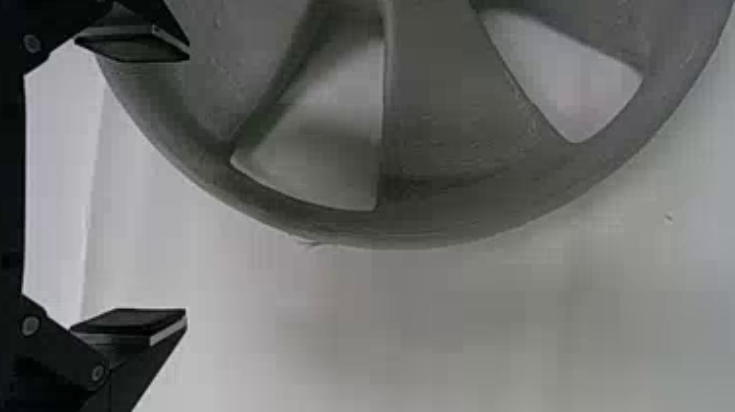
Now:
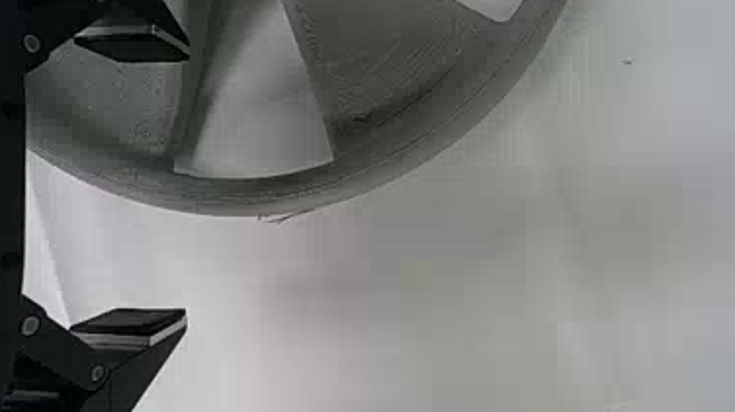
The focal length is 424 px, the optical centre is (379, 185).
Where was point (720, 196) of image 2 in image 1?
[713, 372]
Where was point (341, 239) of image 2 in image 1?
[354, 279]
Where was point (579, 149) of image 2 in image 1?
[599, 280]
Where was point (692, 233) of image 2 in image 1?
[675, 396]
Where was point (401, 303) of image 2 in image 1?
[387, 358]
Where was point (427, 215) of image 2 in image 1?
[439, 288]
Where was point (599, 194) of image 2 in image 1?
[602, 328]
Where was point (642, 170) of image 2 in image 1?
[649, 321]
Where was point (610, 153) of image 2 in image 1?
[626, 295]
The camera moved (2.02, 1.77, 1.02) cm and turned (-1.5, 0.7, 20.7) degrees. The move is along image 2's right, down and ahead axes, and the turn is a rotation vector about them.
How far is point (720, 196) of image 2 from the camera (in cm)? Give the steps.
Same point in image 1: (713, 372)
Lens distortion: small
With the camera's turn undone = (713, 372) rotated by (1.5, -0.7, -20.7) degrees = (744, 231)
Shift in y = 231 - 196 = 35 px
Pixels from centre = 231 - 185 = 46 px
Depth = (focal length · move down - pixels from centre · move ahead) / shift = (424 · 1.77 - 46 · 1.02) / 35 = (750.48 - 46.92) / 35 = 703.56 / 35 = 20.1 cm
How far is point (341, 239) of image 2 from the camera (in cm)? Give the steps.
Same point in image 1: (354, 279)
Lens distortion: small
With the camera's turn undone = (354, 279) rotated by (1.5, -0.7, -20.7) degrees = (382, 271)
Shift in x = 382 - 341 = 41 px
Pixels from centre = 382 - 379 = 3 px
Depth = (focal length · move right - pixels from centre · move ahead) / shift = (424 · 2.02 - 3 · 1.02) / 41 = (856.48 - 3.06) / 41 = 853.42 / 41 = 20.8 cm
